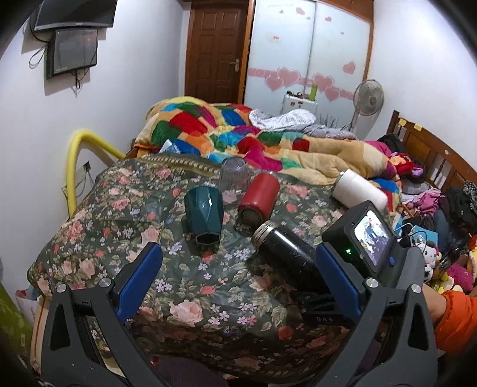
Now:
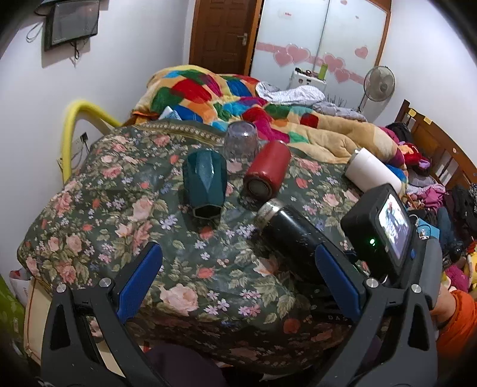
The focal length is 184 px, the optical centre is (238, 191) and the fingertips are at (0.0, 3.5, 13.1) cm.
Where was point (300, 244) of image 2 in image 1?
[293, 256]
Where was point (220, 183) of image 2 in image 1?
[217, 213]
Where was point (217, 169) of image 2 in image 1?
[214, 202]
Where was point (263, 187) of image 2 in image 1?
[255, 215]
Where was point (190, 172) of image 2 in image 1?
[191, 205]
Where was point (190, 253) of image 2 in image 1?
[194, 274]
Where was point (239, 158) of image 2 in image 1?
[234, 190]
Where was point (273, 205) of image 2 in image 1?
[267, 226]
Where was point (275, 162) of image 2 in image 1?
[265, 193]
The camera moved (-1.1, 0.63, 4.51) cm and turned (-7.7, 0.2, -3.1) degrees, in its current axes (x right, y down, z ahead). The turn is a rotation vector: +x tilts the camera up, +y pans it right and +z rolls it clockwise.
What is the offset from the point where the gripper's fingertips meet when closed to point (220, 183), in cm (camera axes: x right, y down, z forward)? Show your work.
Match in image 1: (217, 213)
Lens distortion: small
Without the rotation = (217, 213) rotated by (7.7, -0.2, 3.1) degrees = (216, 187)
Parallax in x = 216 − 220 = -4 px, too small to triangulate
Depth ≈ 25.9 cm
Right of the camera = (x − centre x) × depth ÷ focal length = (220 − 238) × 25.9 ÷ 184 = -2.5 cm
Down from the camera = (y − centre y) × depth ÷ focal length = (183 − 191) × 25.9 ÷ 184 = -1.1 cm
From the fingertips = (right, down, depth) − fingertips = (-2.5, -1.1, 25.9) − (0.0, 3.5, 13.1) = (-2.5, -4.6, 12.8) cm
Between the fingers? no
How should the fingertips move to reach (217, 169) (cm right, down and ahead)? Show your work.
Match in image 1: (214, 202)
Lens distortion: small
Without the rotation = (214, 202) rotated by (7.7, -0.2, 3.1) degrees = (213, 176)
Parallax in y = 176 − 169 = 7 px, too small to triangulate
Depth ≈ 26.4 cm
Right of the camera = (x − centre x) × depth ÷ focal length = (217 − 238) × 26.4 ÷ 184 = -3.0 cm
Down from the camera = (y − centre y) × depth ÷ focal length = (169 − 191) × 26.4 ÷ 184 = -3.2 cm
From the fingertips = (right, down, depth) − fingertips = (-3.0, -3.2, 26.4) − (0.0, 3.5, 13.1) = (-3.0, -6.7, 13.3) cm
Between the fingers? no
